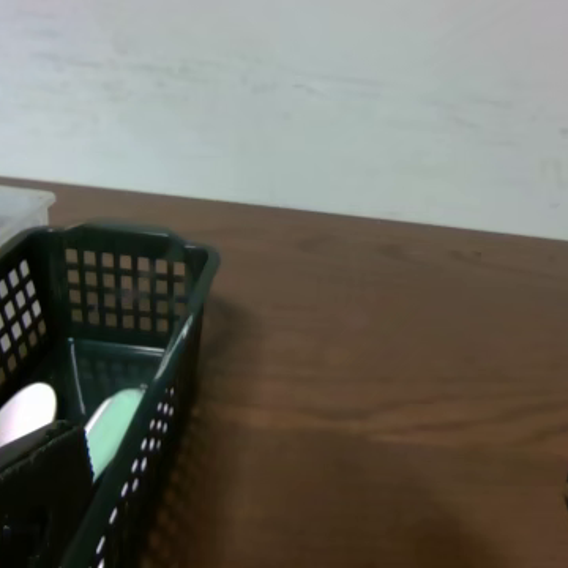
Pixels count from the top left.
Prompt: how much further does the gripper need to advance to be level with the black basket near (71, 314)
Roughly is fine. Don't use digits.
Response: twenty-four centimetres

Prompt: Lateral offset, tool tip to the black basket? Roughly is fine. Don't use digits.
Response: left: eighteen centimetres

